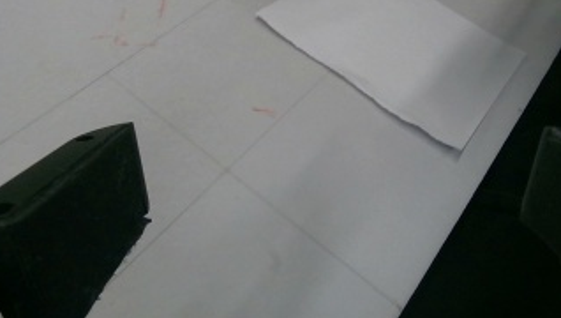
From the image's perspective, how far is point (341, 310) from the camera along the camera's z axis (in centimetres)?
16.6

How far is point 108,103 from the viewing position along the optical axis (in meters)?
0.211

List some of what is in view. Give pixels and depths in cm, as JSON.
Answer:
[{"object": "thin matt white paper sheet", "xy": [394, 53], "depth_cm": 24.2}]

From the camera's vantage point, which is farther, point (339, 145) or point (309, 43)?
point (309, 43)

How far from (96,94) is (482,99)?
0.225 m

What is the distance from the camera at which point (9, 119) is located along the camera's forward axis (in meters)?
0.202

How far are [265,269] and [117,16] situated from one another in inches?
7.08

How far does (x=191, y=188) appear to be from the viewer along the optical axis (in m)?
0.190

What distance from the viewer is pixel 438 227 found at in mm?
188

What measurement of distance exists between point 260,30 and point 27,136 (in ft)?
0.463

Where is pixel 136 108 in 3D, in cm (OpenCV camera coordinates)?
(-7.6, -2.7, 21.1)

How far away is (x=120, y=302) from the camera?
0.162 m

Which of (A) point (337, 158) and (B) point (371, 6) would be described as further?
(B) point (371, 6)

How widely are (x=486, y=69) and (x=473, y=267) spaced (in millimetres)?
129

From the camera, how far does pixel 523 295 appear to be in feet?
0.622

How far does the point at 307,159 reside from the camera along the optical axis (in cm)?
20.2

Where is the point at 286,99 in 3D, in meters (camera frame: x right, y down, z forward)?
(0.004, -0.034, 0.220)

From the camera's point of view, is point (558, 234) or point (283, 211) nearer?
point (558, 234)
